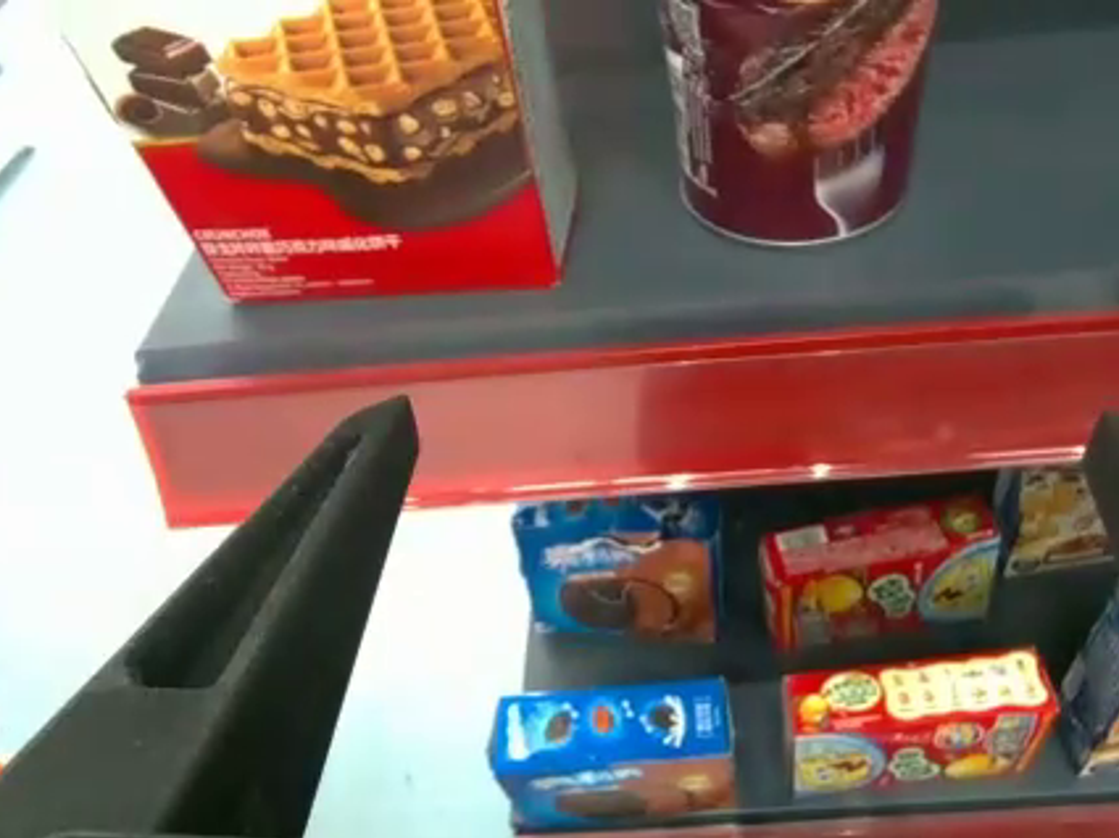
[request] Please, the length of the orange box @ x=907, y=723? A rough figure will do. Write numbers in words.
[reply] fourteen centimetres
